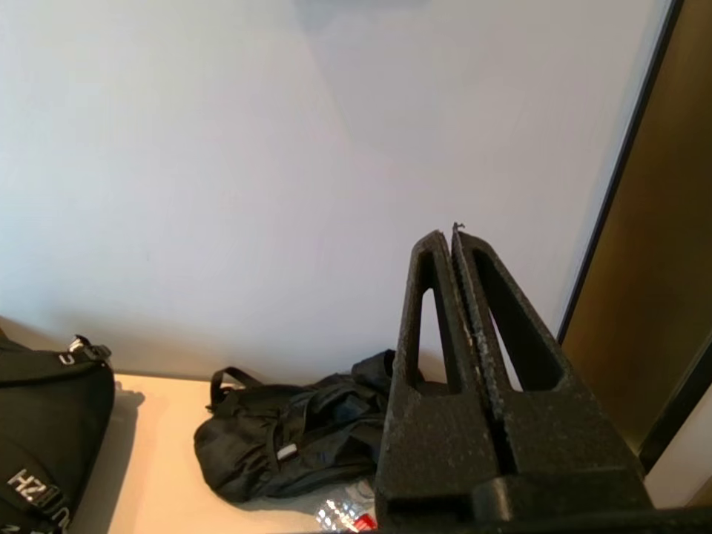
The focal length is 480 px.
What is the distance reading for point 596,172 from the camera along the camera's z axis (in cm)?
59.2

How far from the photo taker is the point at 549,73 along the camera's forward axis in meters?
0.528

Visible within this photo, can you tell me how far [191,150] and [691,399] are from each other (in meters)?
0.958

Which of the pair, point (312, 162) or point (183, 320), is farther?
point (183, 320)

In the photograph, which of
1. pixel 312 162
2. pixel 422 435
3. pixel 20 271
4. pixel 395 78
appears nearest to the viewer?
pixel 422 435

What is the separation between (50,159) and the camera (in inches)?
27.93

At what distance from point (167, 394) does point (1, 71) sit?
1.996 feet

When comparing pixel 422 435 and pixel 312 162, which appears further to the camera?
pixel 312 162

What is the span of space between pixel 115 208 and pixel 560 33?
0.652 metres

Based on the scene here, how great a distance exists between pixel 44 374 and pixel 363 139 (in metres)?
0.623

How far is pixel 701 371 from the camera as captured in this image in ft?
2.687

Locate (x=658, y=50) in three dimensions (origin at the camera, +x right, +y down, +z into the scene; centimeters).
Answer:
(31.4, -22.5, 47.6)

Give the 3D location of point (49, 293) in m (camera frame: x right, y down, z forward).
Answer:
(-0.549, 0.048, 0.897)

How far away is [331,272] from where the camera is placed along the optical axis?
2.517 feet

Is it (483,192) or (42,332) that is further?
(42,332)

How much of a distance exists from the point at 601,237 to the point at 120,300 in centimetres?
80.4

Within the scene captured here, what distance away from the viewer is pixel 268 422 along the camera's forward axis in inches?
32.26

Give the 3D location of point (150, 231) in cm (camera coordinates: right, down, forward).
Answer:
(-31.9, -5.5, 77.0)

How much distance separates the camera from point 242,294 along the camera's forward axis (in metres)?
0.829

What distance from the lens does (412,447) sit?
0.237 feet

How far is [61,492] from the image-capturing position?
0.680m

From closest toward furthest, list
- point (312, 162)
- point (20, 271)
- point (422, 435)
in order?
point (422, 435) < point (312, 162) < point (20, 271)

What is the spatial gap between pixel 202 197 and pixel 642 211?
61.7 cm
